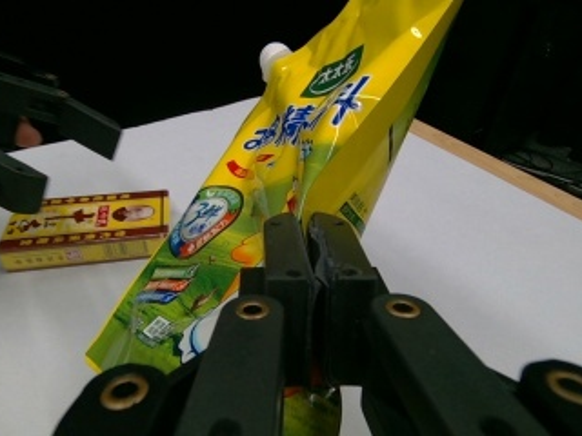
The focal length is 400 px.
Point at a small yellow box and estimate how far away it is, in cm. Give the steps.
Location: (102, 227)
Opposite edges: (1, 238), (167, 220)
Size in the image = sqrt((167 - 1)^2 + (238 - 220)^2) = 167 px
Actual size: about 11.9 cm
Distance = focal length * actual size / size in the image = 400 * 11.9 / 167 = 28.5 cm
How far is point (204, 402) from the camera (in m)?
0.049
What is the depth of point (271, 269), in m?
0.078
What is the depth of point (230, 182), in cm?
17.2
